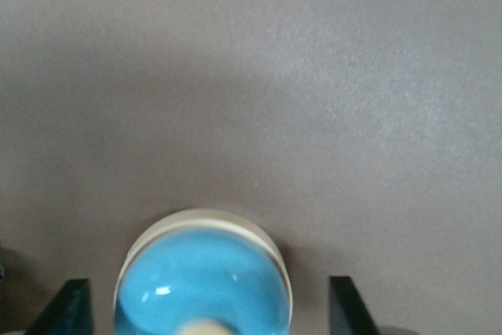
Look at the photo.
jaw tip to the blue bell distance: 27 mm
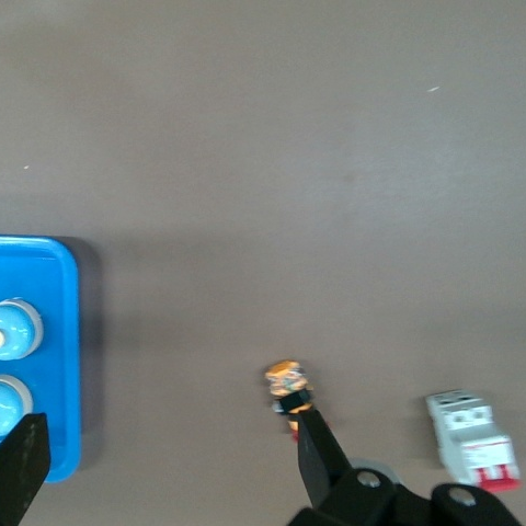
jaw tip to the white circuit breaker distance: 331 mm
